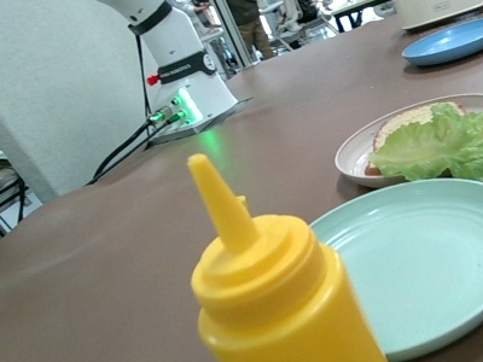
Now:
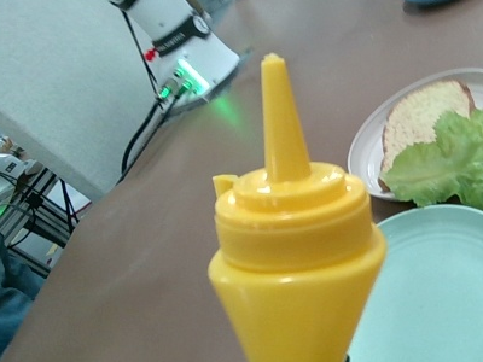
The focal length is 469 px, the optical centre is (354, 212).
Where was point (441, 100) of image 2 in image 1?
hidden
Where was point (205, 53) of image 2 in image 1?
[207, 89]
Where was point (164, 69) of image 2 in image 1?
[163, 96]
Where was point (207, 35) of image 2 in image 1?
[212, 73]
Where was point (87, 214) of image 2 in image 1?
[41, 213]
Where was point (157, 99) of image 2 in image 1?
[147, 121]
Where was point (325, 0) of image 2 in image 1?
[329, 67]
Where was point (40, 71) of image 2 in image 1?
[38, 76]
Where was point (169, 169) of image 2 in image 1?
[143, 178]
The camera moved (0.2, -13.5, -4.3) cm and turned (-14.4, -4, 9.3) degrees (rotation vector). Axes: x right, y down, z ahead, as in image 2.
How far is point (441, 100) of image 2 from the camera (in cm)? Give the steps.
Match in image 1: hidden, so can't triangulate
Depth by eye ≈ 53.6 cm
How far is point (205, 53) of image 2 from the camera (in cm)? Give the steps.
Match in image 1: (207, 89)
Lens distortion: small
Without the rotation = (207, 89) rotated by (14.4, 4, -9.3) degrees = (201, -18)
Shift in y = -18 - 53 = -71 px
Pixels from centre = -18 - 212 = -230 px
Depth = (focal length · move down - pixels from centre · move ahead) / shift = (469 · (-13.5) - (-230) · (-4.3)) / (-71) = (-6331.5 - 989) / (-71) = -7320.5 / (-71) = 103.1 cm
